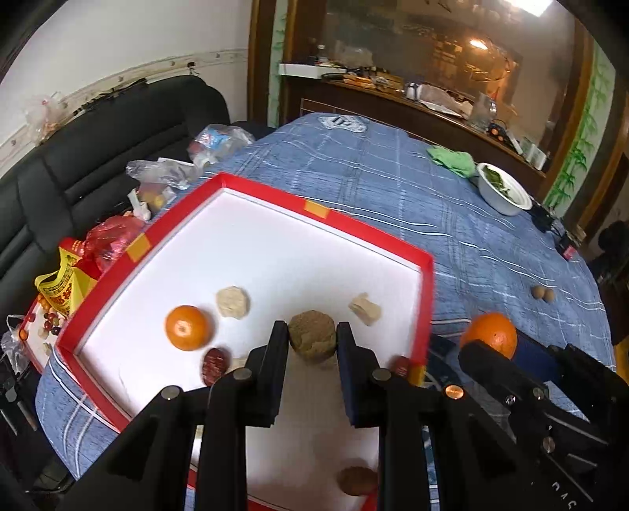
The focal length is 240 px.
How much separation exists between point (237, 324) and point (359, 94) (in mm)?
907

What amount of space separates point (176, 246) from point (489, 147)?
2.970 feet

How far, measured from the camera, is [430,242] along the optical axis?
10.99 inches

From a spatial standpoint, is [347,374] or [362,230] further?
[362,230]

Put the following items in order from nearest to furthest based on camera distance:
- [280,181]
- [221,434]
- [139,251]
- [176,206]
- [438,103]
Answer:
[221,434], [139,251], [176,206], [280,181], [438,103]

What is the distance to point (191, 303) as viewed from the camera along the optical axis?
0.177 m

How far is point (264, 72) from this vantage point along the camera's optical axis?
3.162 feet

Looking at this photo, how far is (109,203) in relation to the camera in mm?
611

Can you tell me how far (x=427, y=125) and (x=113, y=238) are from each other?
1.014 meters

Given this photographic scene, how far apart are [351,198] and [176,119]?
3.103 feet

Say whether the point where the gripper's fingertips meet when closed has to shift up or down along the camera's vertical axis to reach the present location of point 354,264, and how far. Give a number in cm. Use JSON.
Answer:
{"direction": "up", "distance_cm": 3.6}

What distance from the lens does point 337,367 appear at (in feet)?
0.542

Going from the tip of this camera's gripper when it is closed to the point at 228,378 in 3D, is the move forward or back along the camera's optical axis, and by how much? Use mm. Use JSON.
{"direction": "back", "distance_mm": 55}

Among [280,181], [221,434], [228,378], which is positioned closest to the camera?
[221,434]

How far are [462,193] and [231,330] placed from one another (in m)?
0.450

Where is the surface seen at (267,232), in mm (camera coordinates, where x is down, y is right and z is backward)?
(-34, -44, -240)

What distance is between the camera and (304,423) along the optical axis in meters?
0.136

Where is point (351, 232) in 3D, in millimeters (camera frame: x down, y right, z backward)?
(-34, 41, -246)

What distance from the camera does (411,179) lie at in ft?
1.279

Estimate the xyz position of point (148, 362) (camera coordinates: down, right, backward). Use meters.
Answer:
(0.072, -0.121, -0.140)

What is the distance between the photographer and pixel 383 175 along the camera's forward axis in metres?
0.377

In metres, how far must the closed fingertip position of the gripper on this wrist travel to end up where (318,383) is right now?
0.054

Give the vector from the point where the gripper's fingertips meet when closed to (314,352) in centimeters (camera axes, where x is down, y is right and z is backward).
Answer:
(0.5, 0.2, 2.4)

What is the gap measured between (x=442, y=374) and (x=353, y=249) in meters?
0.148

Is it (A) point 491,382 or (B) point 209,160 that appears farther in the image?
(B) point 209,160

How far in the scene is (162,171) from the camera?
0.622 meters
